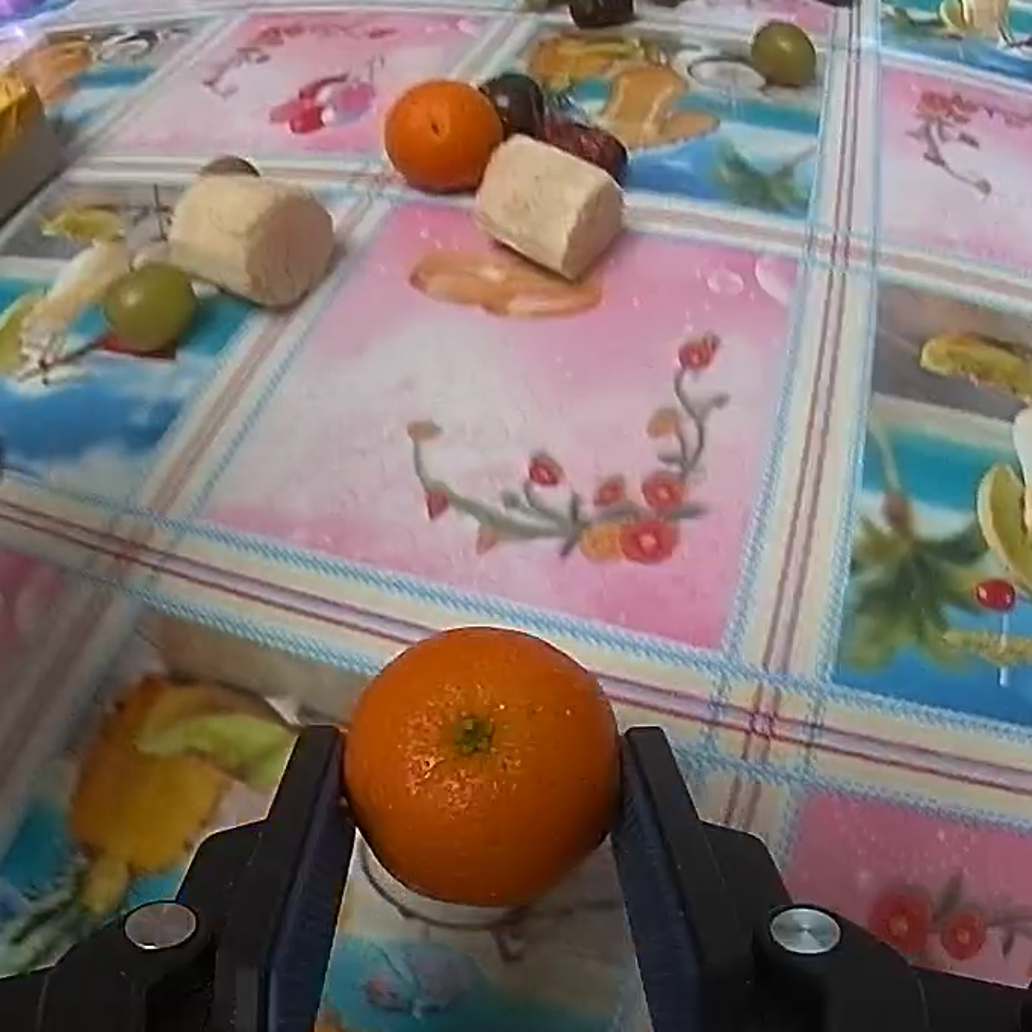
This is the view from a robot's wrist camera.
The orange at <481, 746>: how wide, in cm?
Edge to edge, the orange at <481, 746> spans 3.2 cm.
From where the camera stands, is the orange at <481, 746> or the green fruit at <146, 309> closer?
In the depth comparison of the orange at <481, 746> and the green fruit at <146, 309>, the closer one is the orange.
